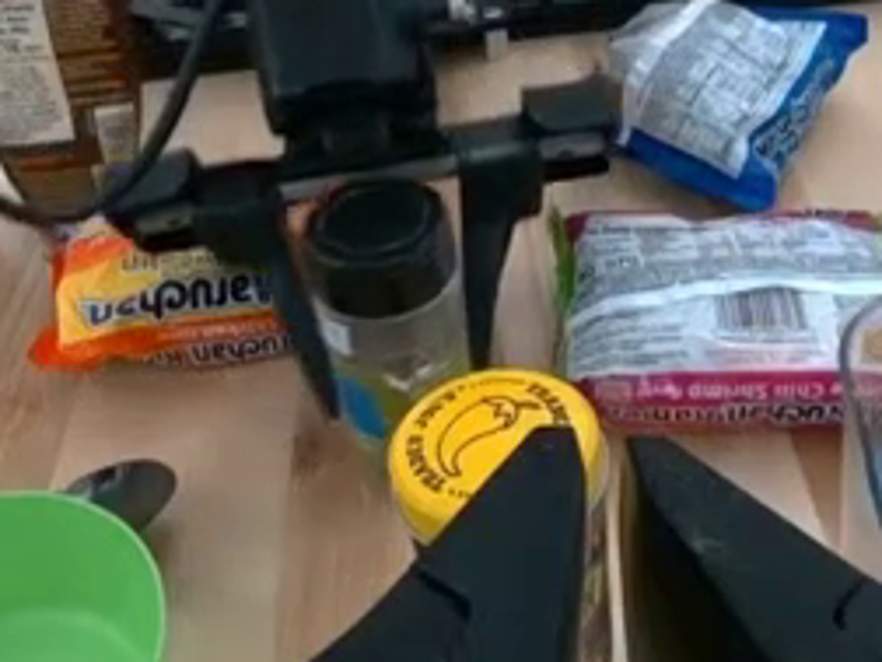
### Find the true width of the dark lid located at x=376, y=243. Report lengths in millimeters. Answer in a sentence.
The span of the dark lid located at x=376, y=243 from edge to edge is 42 mm.

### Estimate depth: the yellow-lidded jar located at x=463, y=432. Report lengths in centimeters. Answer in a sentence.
The yellow-lidded jar located at x=463, y=432 appears at a camera distance of 26.2 cm.

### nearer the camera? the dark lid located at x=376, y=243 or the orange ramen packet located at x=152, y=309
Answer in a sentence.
The dark lid located at x=376, y=243 and the orange ramen packet located at x=152, y=309 differ in depth, and the closer of them is the dark lid.

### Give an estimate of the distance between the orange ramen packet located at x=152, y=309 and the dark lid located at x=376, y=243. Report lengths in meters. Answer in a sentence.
A straight line from the orange ramen packet located at x=152, y=309 to the dark lid located at x=376, y=243 would be 0.145 m long.

